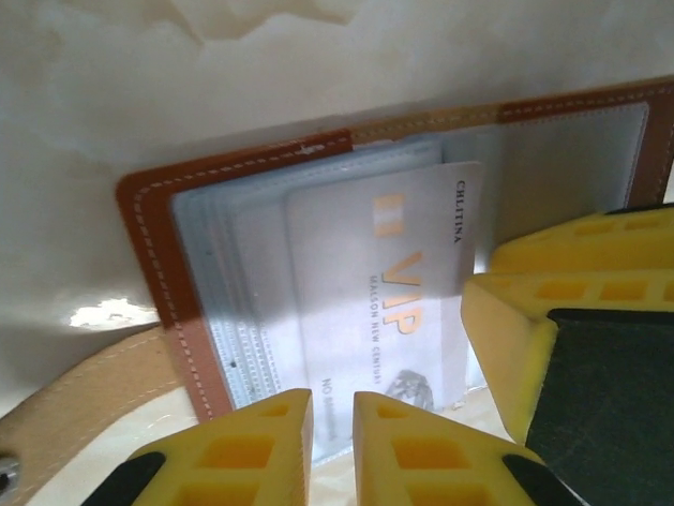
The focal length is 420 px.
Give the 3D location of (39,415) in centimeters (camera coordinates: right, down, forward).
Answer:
(-7.3, 4.0, 10.0)

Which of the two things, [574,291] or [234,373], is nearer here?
[574,291]

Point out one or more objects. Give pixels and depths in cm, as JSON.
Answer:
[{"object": "VIP credit card", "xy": [380, 285], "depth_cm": 12.0}]

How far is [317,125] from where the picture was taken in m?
0.11

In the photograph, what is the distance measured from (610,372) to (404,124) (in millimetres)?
74

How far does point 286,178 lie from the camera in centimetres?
9.8

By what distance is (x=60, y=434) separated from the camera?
4.09 inches

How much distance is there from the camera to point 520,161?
12.5 cm

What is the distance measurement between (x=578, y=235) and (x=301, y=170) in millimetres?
85

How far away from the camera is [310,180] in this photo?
0.10m

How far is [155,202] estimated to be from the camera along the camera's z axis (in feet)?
0.31

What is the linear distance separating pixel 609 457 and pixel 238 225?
0.09m

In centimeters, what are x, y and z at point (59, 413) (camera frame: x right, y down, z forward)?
(-6.9, 4.0, 10.3)

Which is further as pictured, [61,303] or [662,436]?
[61,303]

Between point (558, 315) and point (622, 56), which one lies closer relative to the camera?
point (558, 315)

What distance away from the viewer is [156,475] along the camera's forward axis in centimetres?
5.8

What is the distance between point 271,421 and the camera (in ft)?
0.24

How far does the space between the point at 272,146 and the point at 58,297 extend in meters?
0.06
